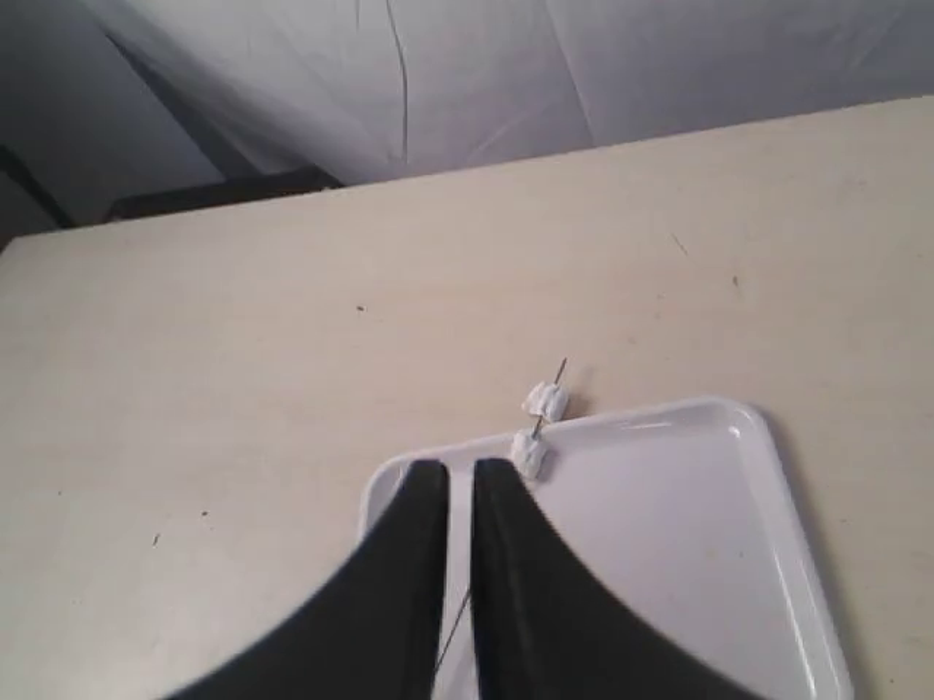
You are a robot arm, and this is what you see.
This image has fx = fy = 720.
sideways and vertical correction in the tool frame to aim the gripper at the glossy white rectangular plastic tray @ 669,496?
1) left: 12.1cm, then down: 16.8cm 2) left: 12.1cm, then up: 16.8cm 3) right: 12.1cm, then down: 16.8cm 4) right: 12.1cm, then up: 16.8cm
3
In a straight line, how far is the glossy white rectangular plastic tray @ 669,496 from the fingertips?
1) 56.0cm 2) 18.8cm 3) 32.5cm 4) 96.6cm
3
